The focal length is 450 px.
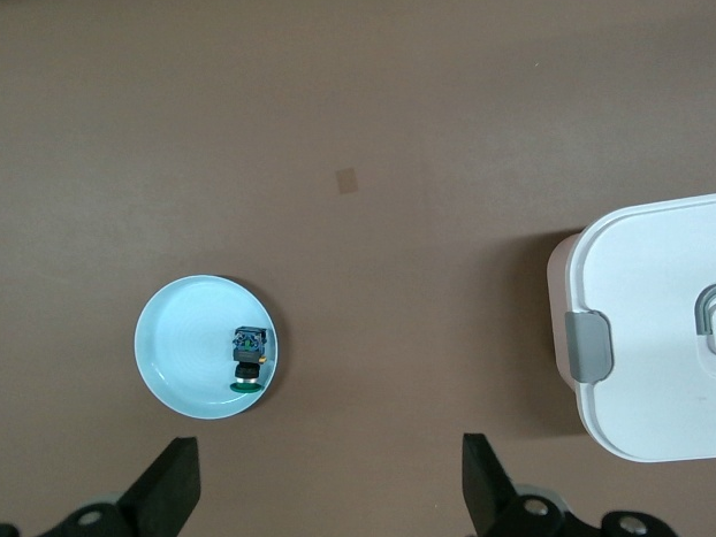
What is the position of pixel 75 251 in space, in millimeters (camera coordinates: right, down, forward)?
(-370, -23, 583)

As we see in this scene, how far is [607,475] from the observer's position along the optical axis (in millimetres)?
553

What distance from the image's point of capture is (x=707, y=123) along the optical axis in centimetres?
52.0

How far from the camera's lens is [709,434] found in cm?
39.2

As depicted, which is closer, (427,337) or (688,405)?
(688,405)

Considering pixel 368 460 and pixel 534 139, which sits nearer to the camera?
pixel 534 139

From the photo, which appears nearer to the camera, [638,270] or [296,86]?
[638,270]

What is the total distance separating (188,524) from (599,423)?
53.4 cm

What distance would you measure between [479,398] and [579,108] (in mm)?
373

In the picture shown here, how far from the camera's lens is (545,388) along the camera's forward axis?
553 millimetres

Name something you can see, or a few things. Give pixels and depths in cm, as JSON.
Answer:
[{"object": "white lidded box", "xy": [652, 328], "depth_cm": 38.8}, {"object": "blue plate", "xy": [180, 351], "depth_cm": 58.0}, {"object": "green cap", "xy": [246, 388], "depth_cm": 54.5}]

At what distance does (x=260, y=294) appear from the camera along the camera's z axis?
570mm

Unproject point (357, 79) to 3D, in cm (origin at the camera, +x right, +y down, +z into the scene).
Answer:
(-0.1, -23.0, 54.4)

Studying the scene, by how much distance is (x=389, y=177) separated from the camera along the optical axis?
549mm

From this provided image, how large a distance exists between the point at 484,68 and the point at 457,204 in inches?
6.46

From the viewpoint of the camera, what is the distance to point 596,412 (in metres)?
0.40

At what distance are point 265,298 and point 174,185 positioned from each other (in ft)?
0.60

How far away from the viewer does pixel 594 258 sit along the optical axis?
0.39 metres
